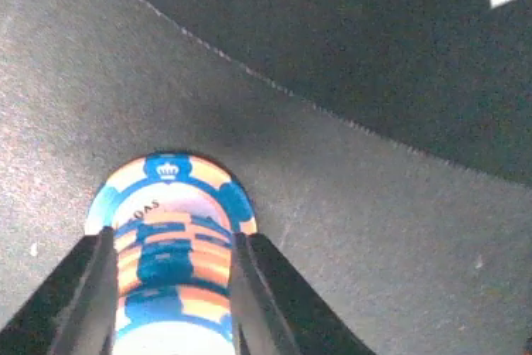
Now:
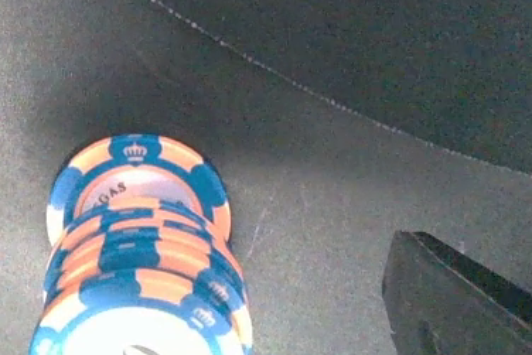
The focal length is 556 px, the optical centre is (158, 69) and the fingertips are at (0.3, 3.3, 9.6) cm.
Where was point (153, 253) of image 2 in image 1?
[187, 264]
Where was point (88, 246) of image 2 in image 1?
[126, 257]
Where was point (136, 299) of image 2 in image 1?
[178, 315]
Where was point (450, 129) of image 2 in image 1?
[464, 149]
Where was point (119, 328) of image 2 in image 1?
[160, 340]
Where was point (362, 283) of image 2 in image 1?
[383, 295]
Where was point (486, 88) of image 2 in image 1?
[496, 111]
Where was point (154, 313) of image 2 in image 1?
[195, 327]
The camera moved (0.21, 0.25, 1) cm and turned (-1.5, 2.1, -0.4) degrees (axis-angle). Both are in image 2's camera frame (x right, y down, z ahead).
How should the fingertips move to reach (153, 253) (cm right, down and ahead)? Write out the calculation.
In image 1: (187, 264)
Lens distortion: small
Corrected for the turn = (187, 264) rotated by (1.5, -2.1, 0.4) degrees = (165, 248)
Disparity in x = 165 − 153 = 12 px
Pixels from centre = 165 − 158 = 7 px
Depth = (focal length × move right − pixels from centre × move ahead) / disparity = (556 × 0.21 − 7 × 1) / 12 = (116.76 − 7) / 12 = 109.76 / 12 = 9.1 cm
Right of the camera = (x − centre x) × depth / focal length = (153 − 158) × 9.1 / 556 = -0.1 cm
Down from the camera = (y − centre y) × depth / focal length = (253 − 69) × 9.1 / 556 = 3.0 cm
Offset = (right, down, depth) − fingertips = (-0.1, 3.0, 9.1) − (0.3, 3.3, 9.6) = (-0.4, -0.3, -0.5) cm
Between the fingers? yes
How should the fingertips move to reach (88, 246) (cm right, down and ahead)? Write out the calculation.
In image 1: (126, 257)
Lens distortion: small
Corrected for the turn = (126, 257) rotated by (1.5, -2.1, 0.4) degrees = (105, 241)
Disparity in x = 105 − 88 = 17 px
Pixels from centre = 105 − 158 = -53 px
Depth = (focal length × move right − pixels from centre × move ahead) / disparity = (556 × 0.21 − (-53) × 1) / 17 = (116.76 − (-53)) / 17 = 169.76 / 17 = 10.0 cm
Right of the camera = (x − centre x) × depth / focal length = (88 − 158) × 10.0 / 556 = -1.3 cm
Down from the camera = (y − centre y) × depth / focal length = (246 − 69) × 10.0 / 556 = 3.2 cm
Offset = (right, down, depth) − fingertips = (-1.3, 3.2, 10.0) − (0.3, 3.3, 9.6) = (-1.6, -0.1, 0.4) cm
Between the fingers? yes
